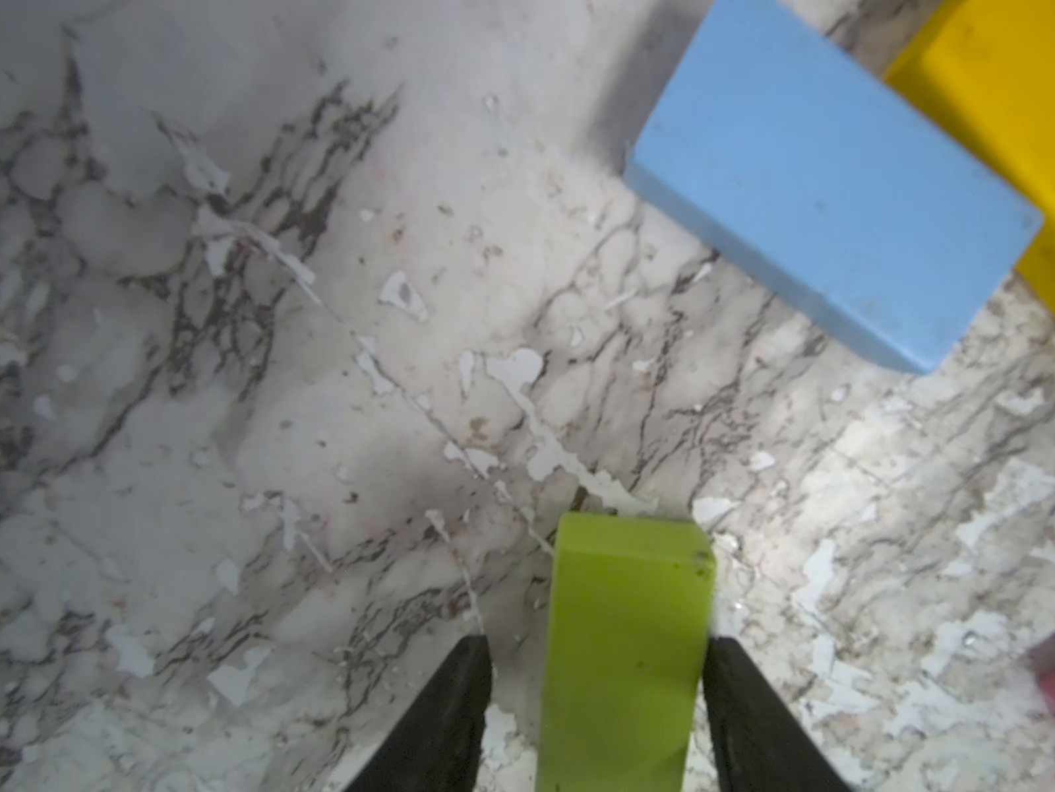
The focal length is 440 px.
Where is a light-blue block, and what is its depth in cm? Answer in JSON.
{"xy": [790, 160], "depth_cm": 7.1}
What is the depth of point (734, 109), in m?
0.069
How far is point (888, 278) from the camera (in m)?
0.073
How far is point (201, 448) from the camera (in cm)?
9.3
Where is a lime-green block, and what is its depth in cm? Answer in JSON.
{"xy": [632, 579], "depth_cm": 7.9}
